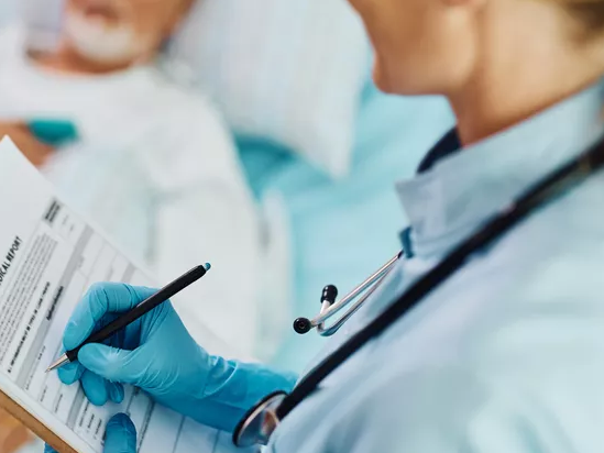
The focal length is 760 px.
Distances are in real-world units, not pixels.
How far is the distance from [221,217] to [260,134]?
13.9 inches

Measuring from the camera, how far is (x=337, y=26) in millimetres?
1430

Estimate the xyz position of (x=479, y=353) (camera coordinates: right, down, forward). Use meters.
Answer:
(0.11, 0.08, 0.48)

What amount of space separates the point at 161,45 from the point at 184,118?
271mm

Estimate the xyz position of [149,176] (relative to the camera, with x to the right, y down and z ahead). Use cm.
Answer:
(-26, -8, 127)

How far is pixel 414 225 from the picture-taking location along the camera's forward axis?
65 cm

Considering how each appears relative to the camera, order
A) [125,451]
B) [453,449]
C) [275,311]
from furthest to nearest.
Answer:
[275,311] > [125,451] > [453,449]

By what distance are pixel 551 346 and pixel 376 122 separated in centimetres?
103

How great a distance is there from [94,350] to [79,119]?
879 millimetres

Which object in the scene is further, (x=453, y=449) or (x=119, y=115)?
(x=119, y=115)

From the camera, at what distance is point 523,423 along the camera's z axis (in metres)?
0.46

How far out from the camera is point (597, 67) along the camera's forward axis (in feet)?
1.73

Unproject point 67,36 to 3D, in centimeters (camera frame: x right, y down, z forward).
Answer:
(-47, -38, 151)

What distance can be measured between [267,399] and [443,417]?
21cm

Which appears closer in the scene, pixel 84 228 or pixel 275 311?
pixel 84 228

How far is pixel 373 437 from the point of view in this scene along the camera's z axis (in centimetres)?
50

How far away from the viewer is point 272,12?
149cm

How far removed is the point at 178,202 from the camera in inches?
49.3

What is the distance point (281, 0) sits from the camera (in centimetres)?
148

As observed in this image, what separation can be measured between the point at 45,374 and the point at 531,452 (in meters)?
0.36

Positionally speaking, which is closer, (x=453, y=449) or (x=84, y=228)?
(x=453, y=449)

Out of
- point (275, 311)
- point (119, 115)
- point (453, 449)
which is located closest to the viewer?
point (453, 449)

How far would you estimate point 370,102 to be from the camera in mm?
1498
